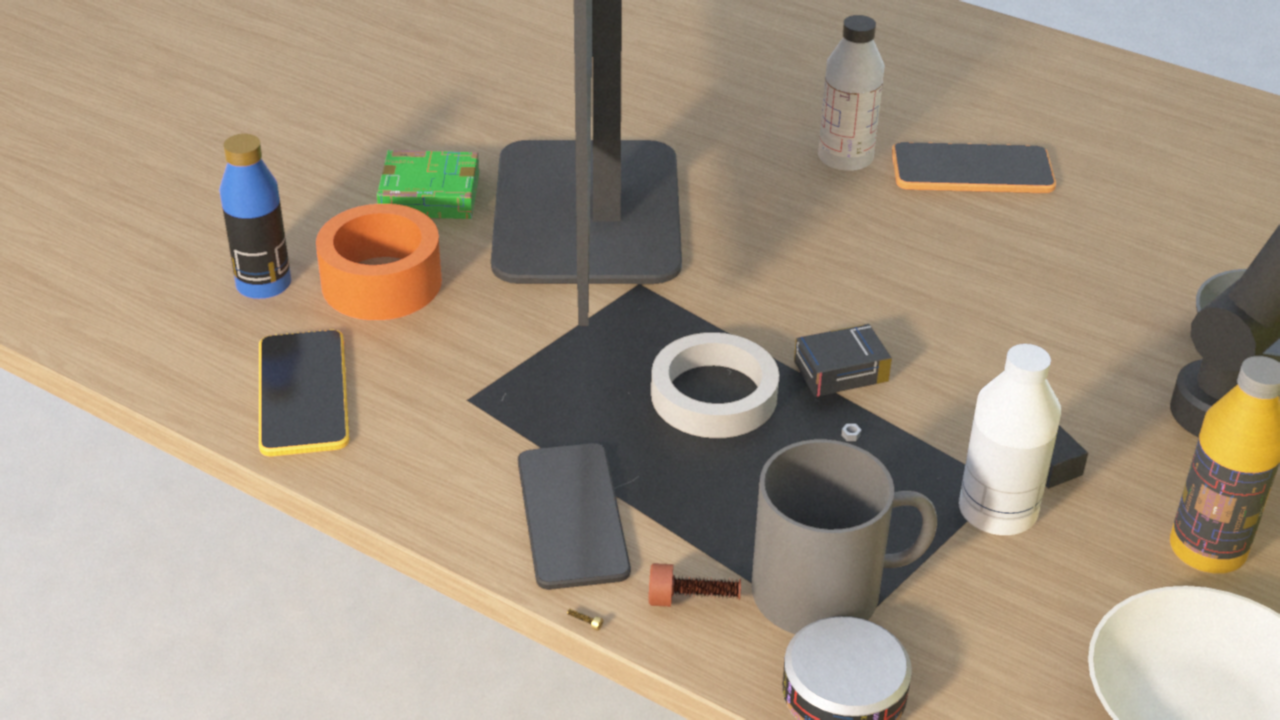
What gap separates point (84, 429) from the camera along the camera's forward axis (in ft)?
8.102

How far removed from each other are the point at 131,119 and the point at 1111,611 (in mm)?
1065

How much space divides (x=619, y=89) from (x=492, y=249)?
0.606ft

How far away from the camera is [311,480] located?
53.30 inches

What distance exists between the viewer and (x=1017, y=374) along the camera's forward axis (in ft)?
4.068

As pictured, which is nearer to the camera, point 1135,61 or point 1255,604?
point 1255,604

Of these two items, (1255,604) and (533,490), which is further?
(533,490)

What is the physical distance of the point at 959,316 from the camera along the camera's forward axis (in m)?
1.519

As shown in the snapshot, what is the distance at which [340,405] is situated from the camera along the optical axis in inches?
55.44

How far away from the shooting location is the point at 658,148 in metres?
1.696

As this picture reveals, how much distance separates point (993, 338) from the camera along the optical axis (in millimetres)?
1497

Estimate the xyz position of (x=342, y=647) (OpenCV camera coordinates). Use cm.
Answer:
(-36.7, 35.5, 217.2)

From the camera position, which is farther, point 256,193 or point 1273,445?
point 256,193

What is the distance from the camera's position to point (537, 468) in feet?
4.445

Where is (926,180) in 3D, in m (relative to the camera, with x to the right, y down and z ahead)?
(0.271, -0.170, 1.663)

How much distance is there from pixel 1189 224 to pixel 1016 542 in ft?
1.538

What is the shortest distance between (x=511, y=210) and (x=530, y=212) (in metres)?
0.018
